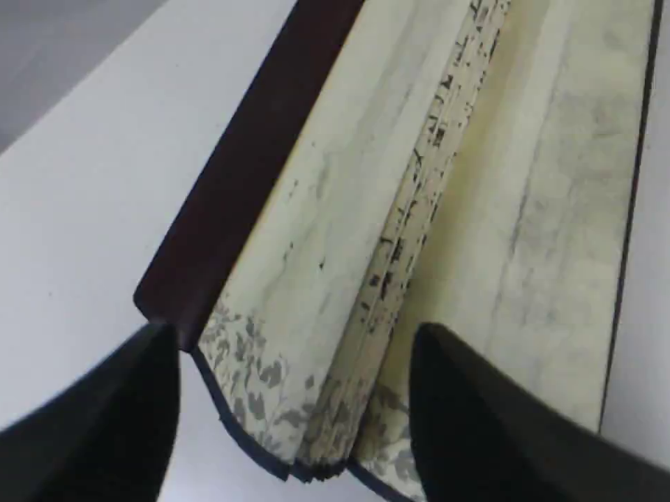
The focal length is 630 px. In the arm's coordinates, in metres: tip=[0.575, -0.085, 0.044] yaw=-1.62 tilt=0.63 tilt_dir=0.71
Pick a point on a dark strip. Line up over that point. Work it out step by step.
Dark strip: pixel (183, 281)
Going straight down, the gripper lands at: (364, 350)
Error right in the image: about -0.065 m
Error up in the image: about 0.016 m
Image right, in the arm's axes = (cos(yaw), sin(yaw)) = (cos(-1.62), sin(-1.62)) = (-0.049, -0.999)
Image up, in the arm's axes = (-sin(yaw), cos(yaw)) = (0.999, -0.049)
Move = error right * image right + error up * image up = -0.065 * (-0.049, -0.999) + 0.016 * (0.999, -0.049) = (0.019, 0.064) m
Target = tip + move = (0.575, -0.085) + (0.019, 0.064) = (0.594, -0.021) m
Length of the move = sqrt(0.019^2 + 0.064^2) = 0.067 m
Lined up before moving (within 0.02 m)? 0.067 >= 0.02, so no
